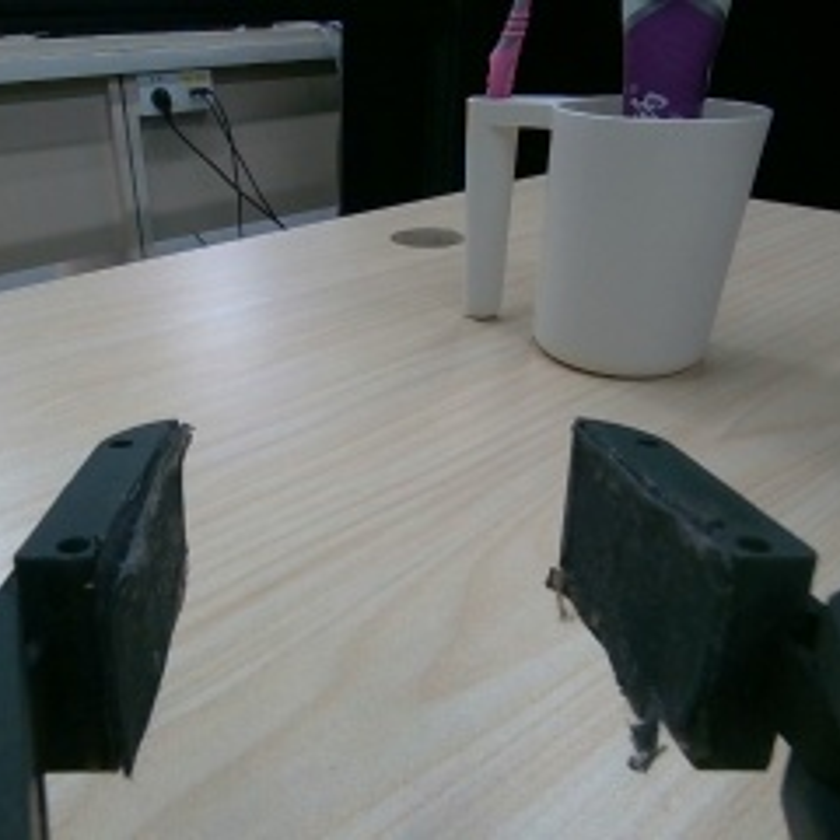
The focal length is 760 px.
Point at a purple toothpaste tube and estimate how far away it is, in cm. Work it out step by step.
Pixel: (666, 61)
Opposite edges: (624, 59), (712, 59)
Size in the image = 712 - 624 = 88 px
True size ~ 2.9 cm
Depth = focal length * true size / size in the image = 760 * 2.9 / 88 = 25.0 cm
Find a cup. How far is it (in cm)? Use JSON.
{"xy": [645, 176], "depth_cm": 26.1}
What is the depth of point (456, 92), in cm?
130.0
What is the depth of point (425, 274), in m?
0.428
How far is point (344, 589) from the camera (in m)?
0.200
